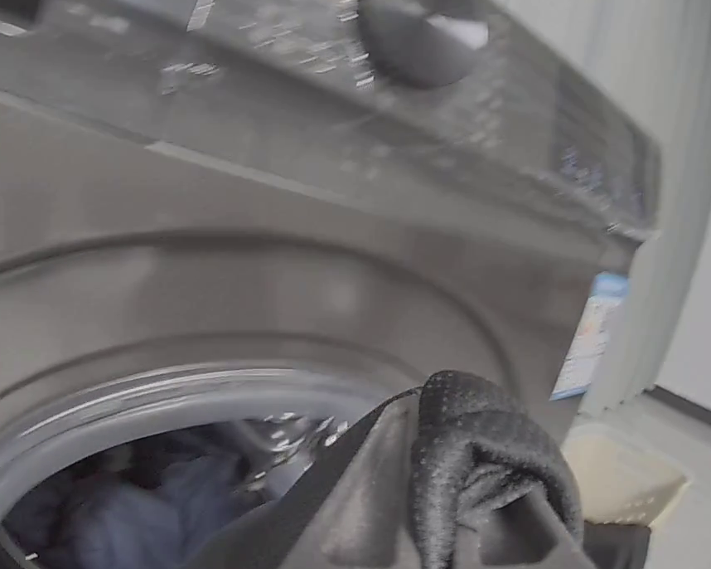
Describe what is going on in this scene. A grey front-loading washing machine fills most of the view, with bluish fabric visible inside its open drum. A dark grey or black gripper, with dark fabric-like material around it, reaches up from the bottom near the opening. A cream-coloured basket sits on the floor to the right.
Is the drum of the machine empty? No, there is fabric in it.
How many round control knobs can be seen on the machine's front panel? One.
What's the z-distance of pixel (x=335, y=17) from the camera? 5.5 inches
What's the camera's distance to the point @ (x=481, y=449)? 3.1 inches
